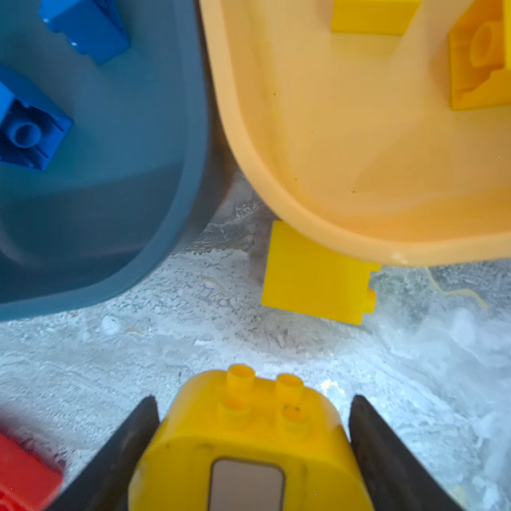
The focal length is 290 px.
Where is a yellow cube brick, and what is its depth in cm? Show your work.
Location: (360, 16)
Opposite edges: (332, 17), (412, 17)
Apparent span = 412 - 332 = 80 px
Physical span: about 3.1 cm
Distance = focal length * physical span / apparent span = 290 * 3.1 / 80 = 11.2 cm
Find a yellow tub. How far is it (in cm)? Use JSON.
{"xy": [405, 182], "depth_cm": 12.8}
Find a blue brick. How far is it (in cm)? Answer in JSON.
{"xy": [8, 123], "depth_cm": 13.1}
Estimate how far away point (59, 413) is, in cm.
16.7
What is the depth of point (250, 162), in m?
0.075
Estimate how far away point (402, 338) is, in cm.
13.5
